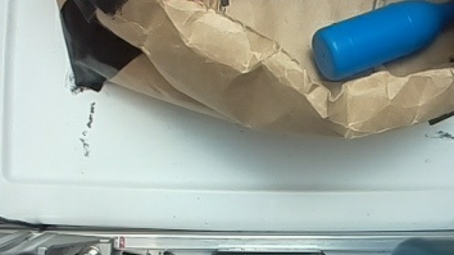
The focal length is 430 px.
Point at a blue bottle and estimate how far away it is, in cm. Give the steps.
Position in the image: (362, 42)
Endpoints: (387, 5), (405, 54)
Size in the image = sqrt((405 - 387)^2 + (54 - 5)^2) = 52 px
Actual size: about 3.4 cm
Distance from the camera = focal length * actual size / size in the image = 430 * 3.4 / 52 = 28.1 cm
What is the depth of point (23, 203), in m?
0.279
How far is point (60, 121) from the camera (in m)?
0.283
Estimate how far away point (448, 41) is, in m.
0.281
